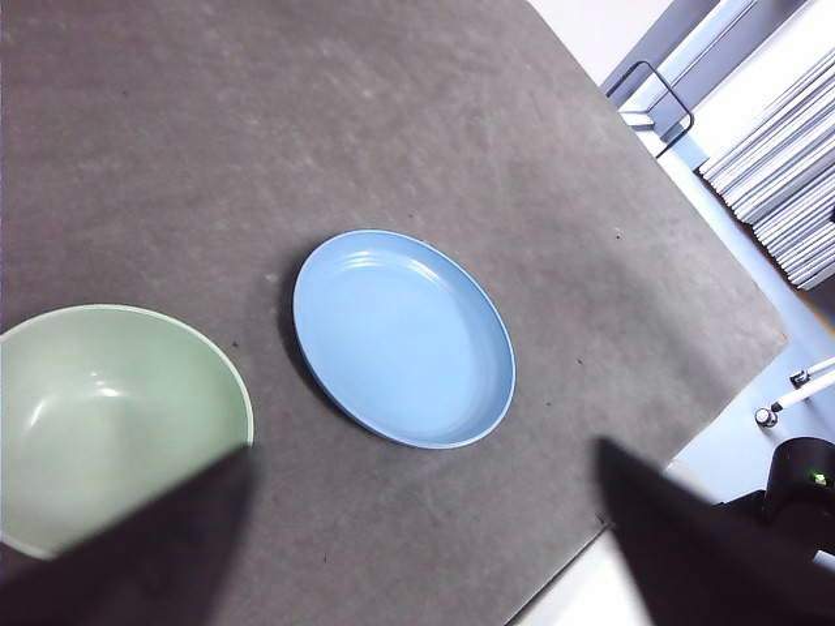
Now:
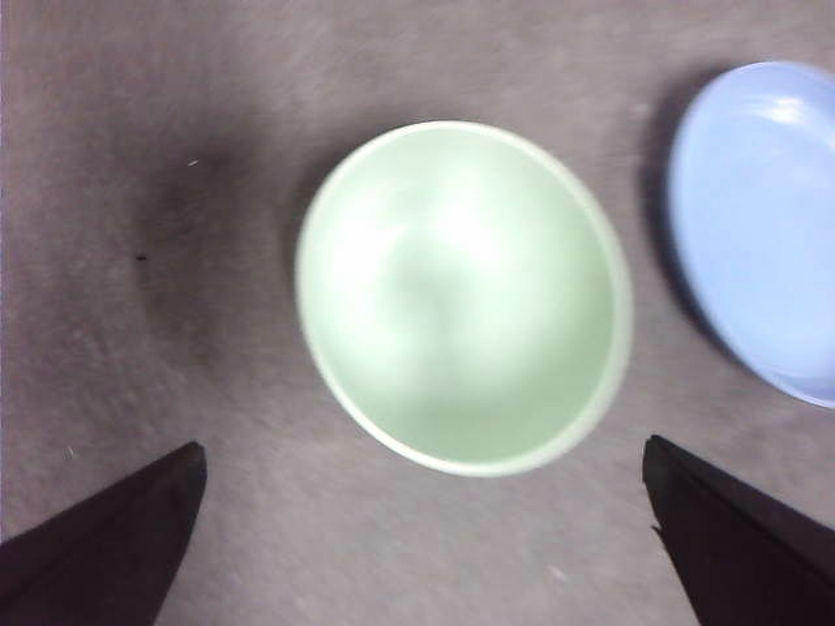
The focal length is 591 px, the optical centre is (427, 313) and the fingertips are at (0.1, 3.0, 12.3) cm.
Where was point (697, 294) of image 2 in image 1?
[332, 397]
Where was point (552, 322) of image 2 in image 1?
[211, 441]
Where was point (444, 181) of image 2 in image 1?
[98, 352]
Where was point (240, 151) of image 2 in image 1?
out of view
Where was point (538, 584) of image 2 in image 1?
out of view
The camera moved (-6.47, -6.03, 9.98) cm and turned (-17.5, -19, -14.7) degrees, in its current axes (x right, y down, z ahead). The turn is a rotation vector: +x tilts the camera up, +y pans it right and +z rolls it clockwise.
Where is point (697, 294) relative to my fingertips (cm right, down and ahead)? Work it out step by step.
Match in image 1: (332, 397)
Lens distortion: small
Without the rotation = (332, 397) rotated by (17.5, 19, 14.7) degrees = (534, 214)
Shift in x = 534 - 697 = -163 px
Pixels from centre = 534 - 427 = 107 px
Depth = (focal length * move right - pixels from centre * move ahead) / shift = (591 * (-6.47) - 107 * 9.98) / (-163) = (-3823.77 - 1067.86) / (-163) = -4891.63 / (-163) = 30.0 cm
Right of the camera = (x - centre x) * depth / focal length = (697 - 427) * 30.0 / 591 = 13.7 cm
Down from the camera = (y - centre y) * depth / focal length = (294 - 313) * 30.0 / 591 = -1.0 cm
Offset = (right, down, depth) - fingertips = (13.7, -1.0, 30.0) - (0.1, 3.0, 12.3) = (13.6, -4.0, 17.7) cm
Between the fingers? no
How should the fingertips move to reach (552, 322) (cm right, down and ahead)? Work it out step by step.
Match in image 1: (211, 441)
Lens distortion: small
Without the rotation = (211, 441) rotated by (17.5, 19, 14.7) degrees = (415, 226)
Shift in x = 415 - 552 = -137 px
Pixels from centre = 415 - 427 = -12 px
Depth = (focal length * move right - pixels from centre * move ahead) / shift = (591 * (-6.47) - (-12) * 9.98) / (-137) = (-3823.77 - (-119.76)) / (-137) = -3704.01 / (-137) = 27.0 cm
Right of the camera = (x - centre x) * depth / focal length = (552 - 427) * 27.0 / 591 = 5.7 cm
Down from the camera = (y - centre y) * depth / focal length = (322 - 313) * 27.0 / 591 = 0.4 cm
Offset = (right, down, depth) - fingertips = (5.7, 0.4, 27.0) - (0.1, 3.0, 12.3) = (5.6, -2.6, 14.7) cm
Between the fingers? no
